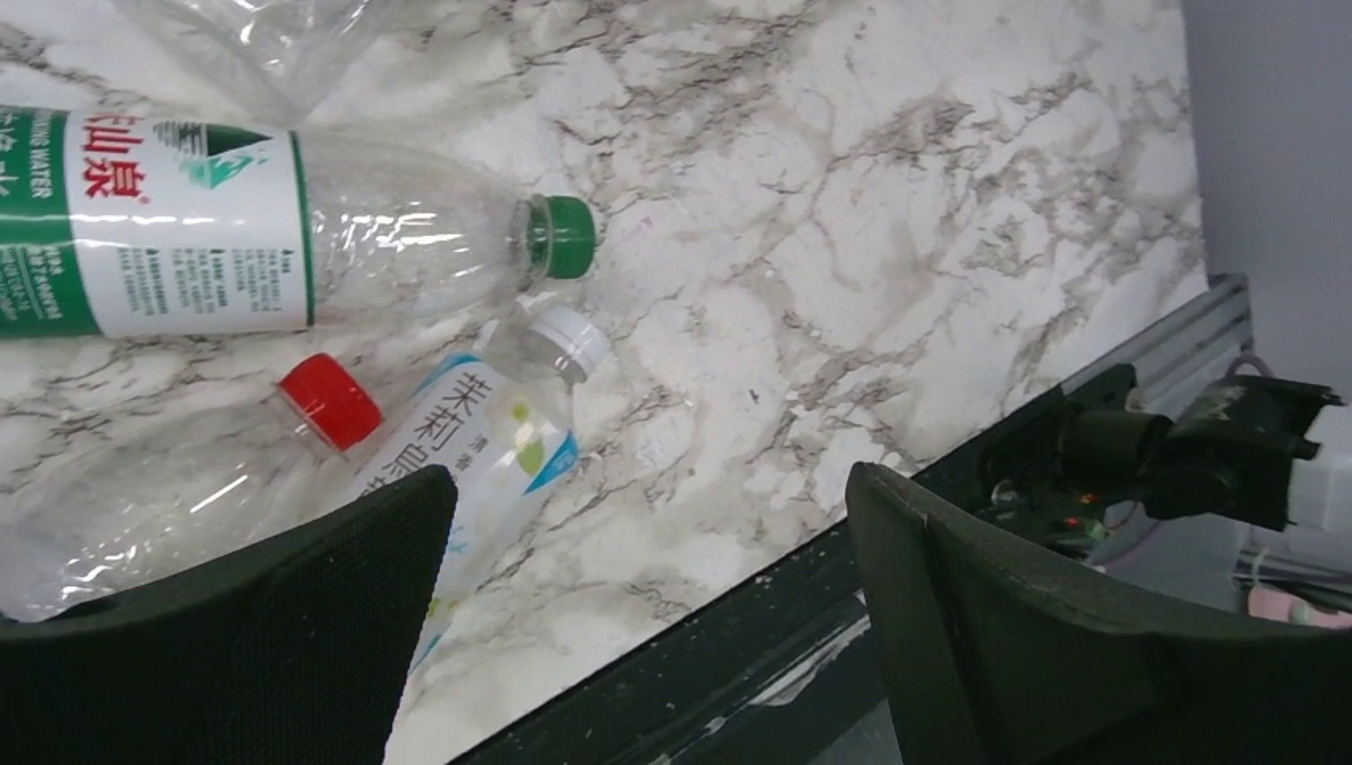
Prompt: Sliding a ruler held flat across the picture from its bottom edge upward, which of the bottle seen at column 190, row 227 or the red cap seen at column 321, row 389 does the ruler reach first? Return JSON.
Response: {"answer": "the red cap"}

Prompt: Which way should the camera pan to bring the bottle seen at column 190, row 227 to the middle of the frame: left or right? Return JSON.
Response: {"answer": "left"}

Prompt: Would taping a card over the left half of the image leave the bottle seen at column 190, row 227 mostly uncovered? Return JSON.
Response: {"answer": "no"}

